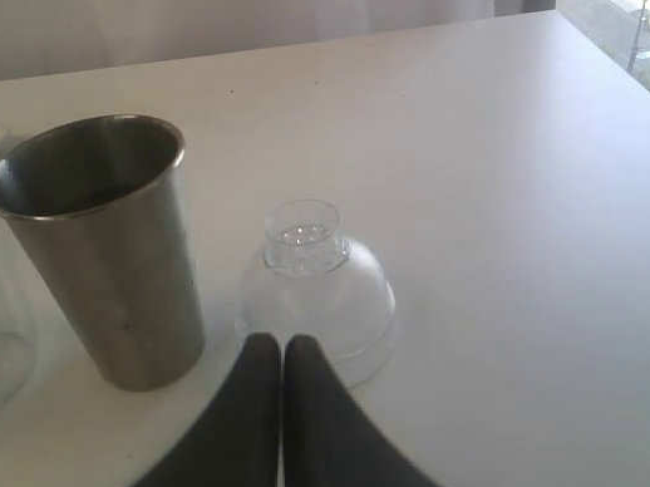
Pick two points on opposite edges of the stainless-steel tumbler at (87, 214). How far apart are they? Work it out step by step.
Actual size ≈ 13.3 cm
Opposite edges: (78, 121), (105, 376)
Size in the image = sqrt((105 - 78)^2 + (376 - 121)^2) = 256 px
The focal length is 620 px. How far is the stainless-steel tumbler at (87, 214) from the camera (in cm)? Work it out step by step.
Depth = focal length * actual size / size in the image = 620 * 13.3 / 256 = 32.2 cm
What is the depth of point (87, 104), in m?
0.674
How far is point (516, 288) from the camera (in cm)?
36.1
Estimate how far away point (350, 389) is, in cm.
31.7
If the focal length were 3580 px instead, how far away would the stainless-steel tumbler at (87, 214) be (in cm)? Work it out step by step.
Depth = focal length * actual size / size in the image = 3580 * 13.3 / 256 = 186.0 cm
